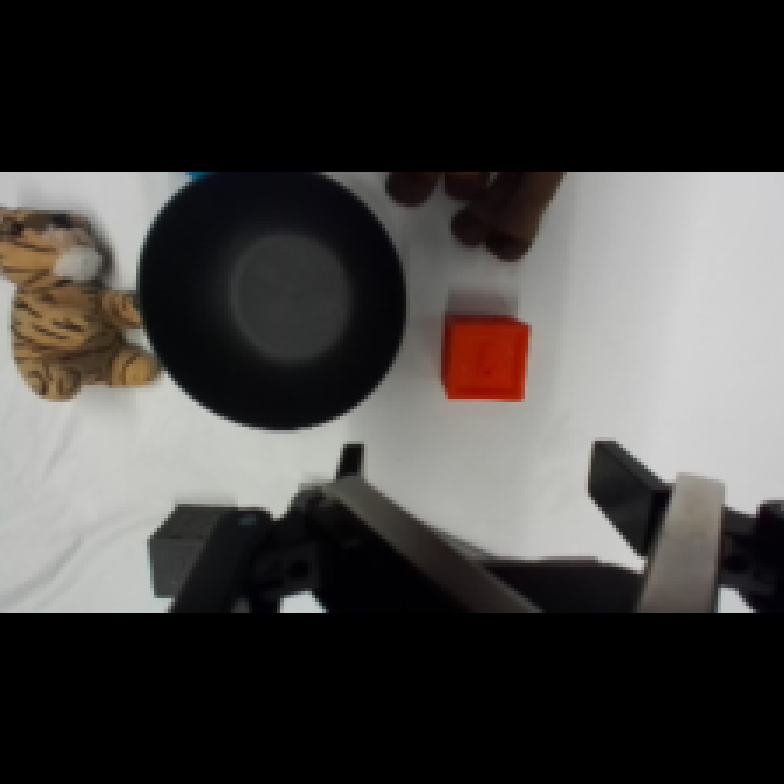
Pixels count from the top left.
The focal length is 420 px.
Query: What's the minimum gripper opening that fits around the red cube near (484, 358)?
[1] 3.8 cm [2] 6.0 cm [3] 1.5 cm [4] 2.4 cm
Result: 2
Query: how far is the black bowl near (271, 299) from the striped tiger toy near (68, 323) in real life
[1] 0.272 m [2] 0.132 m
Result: 2
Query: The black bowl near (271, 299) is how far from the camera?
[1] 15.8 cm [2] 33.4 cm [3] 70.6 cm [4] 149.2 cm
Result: 2
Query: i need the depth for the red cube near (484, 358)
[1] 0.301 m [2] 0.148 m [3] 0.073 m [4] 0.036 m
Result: 1
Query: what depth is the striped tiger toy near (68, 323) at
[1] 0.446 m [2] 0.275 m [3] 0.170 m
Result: 2
